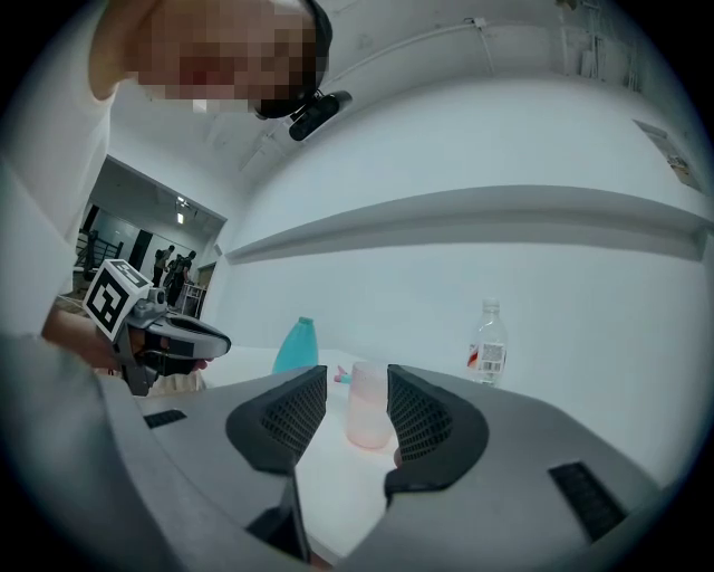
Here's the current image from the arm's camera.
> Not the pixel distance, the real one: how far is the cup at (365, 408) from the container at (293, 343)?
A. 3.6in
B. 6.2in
B. 6.2in
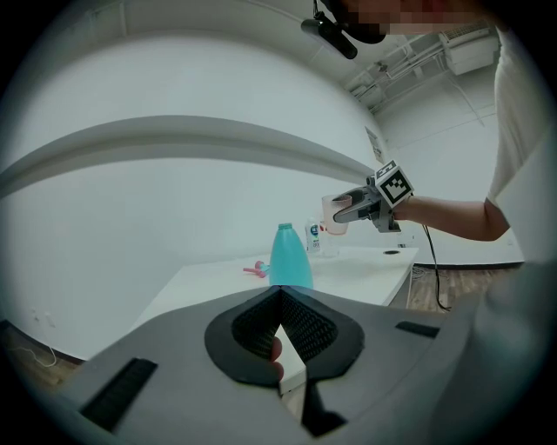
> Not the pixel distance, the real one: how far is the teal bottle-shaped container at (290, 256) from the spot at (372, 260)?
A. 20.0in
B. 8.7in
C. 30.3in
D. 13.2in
D. 13.2in
